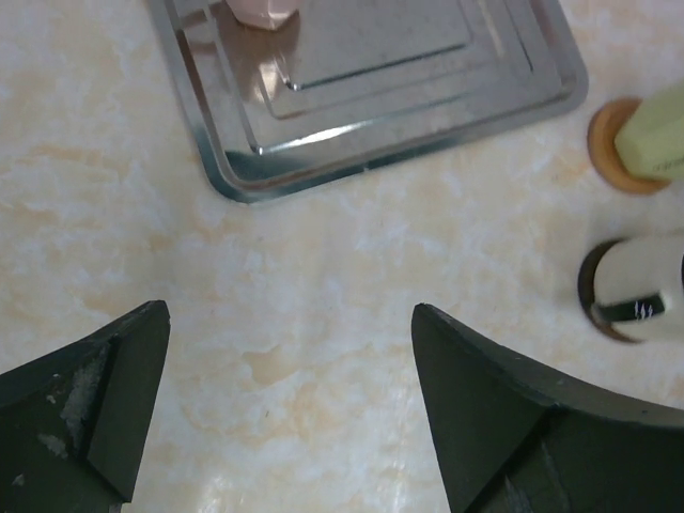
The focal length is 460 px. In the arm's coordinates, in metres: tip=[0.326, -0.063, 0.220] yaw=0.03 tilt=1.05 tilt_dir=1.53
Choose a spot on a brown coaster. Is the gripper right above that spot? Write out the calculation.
Brown coaster: at (607, 122)
Spot straight below the gripper: (251, 330)
Gap right in the picture ~ 0.313 m
Gap up in the picture ~ 0.185 m
Picture right, in the arm's axes = (cos(yaw), sin(yaw)) = (cos(0.03), sin(0.03)) = (1.000, 0.030)
Picture up, in the arm's axes = (-sin(yaw), cos(yaw)) = (-0.030, 1.000)
Move = gap right * picture right + gap up * picture up = 0.313 * (1.000, 0.030) + 0.185 * (-0.030, 1.000) = (0.307, 0.194) m
New position = tip + move = (0.326, -0.063) + (0.307, 0.194) = (0.633, 0.131) m
Distance to move = sqrt(0.307**2 + 0.194**2) = 0.363 m
Lined up (within 0.02 m)? 0.363 >= 0.02, so no
